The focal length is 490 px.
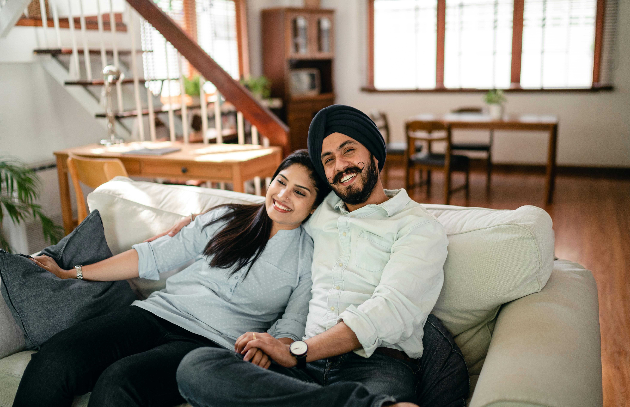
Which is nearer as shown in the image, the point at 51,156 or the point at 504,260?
the point at 504,260

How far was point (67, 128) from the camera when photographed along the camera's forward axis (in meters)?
3.86

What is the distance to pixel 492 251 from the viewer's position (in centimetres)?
143

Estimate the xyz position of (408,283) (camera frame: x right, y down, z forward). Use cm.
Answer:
(25, 21, 132)

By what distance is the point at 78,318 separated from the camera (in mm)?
1534

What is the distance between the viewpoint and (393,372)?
4.18 feet

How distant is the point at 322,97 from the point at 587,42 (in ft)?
10.3

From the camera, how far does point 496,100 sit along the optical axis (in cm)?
470

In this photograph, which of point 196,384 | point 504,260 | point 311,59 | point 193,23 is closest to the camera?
point 196,384

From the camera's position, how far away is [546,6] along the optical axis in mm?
5645

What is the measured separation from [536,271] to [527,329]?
0.23 metres

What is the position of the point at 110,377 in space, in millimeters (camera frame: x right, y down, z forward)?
(-522, 445, 1259)

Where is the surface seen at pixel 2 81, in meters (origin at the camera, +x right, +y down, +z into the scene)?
(-2.11, -0.82, 3.34)

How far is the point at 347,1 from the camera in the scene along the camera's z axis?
6496 millimetres

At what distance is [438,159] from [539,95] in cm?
208

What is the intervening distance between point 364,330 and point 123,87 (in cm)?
346

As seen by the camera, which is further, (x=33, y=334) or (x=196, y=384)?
(x=33, y=334)

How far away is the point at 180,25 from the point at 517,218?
4.61m

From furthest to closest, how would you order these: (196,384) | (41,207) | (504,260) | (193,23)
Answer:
(193,23) → (41,207) → (504,260) → (196,384)

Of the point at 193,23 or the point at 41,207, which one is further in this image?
the point at 193,23

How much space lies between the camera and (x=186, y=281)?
1662mm

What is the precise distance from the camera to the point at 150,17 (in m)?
3.27

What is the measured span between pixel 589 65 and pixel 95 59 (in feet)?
17.0
